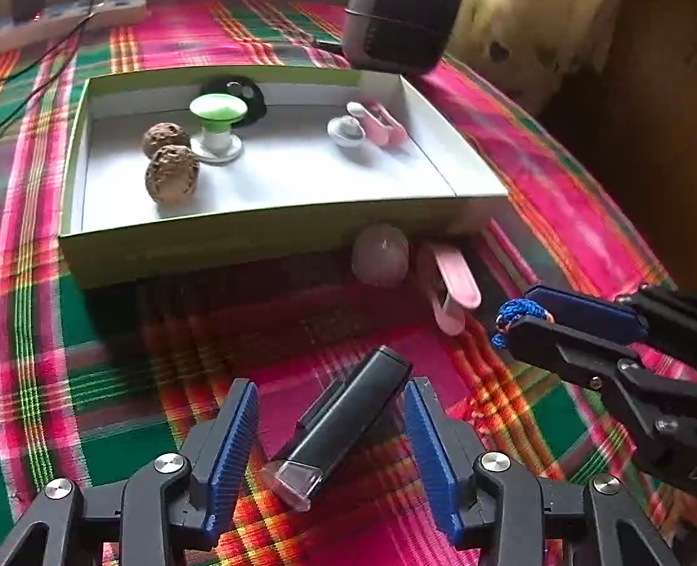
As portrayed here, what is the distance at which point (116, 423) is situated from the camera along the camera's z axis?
0.119 meters

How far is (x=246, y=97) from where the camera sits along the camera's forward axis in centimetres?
23.1

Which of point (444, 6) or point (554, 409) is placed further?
point (444, 6)

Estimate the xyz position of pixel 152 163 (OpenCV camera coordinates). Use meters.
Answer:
(-0.096, -0.059, 0.166)

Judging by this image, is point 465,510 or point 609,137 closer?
point 465,510

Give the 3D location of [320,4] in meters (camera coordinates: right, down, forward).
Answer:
(-0.040, -0.466, 0.525)

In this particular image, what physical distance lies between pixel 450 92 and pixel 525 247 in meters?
0.242

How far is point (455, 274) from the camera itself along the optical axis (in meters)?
0.185

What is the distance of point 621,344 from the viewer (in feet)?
0.450

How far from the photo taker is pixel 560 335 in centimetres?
12.4

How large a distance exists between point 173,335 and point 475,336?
0.147 meters

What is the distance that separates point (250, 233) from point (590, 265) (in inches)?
10.66

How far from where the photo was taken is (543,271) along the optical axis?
0.821ft

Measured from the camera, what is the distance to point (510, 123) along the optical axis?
0.408 metres

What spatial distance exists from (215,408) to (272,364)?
0.100ft

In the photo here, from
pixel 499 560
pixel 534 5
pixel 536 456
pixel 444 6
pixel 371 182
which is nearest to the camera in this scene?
pixel 499 560

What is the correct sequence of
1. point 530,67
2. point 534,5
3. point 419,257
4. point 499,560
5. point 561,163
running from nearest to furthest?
point 499,560 → point 419,257 → point 561,163 → point 534,5 → point 530,67

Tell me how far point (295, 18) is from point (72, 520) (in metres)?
0.561

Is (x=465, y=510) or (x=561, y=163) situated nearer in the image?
(x=465, y=510)

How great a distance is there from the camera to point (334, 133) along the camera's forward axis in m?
0.244

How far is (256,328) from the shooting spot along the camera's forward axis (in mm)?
161

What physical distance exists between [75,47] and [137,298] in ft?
1.076

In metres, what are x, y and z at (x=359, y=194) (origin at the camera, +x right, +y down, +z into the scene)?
(0.007, -0.053, 0.231)
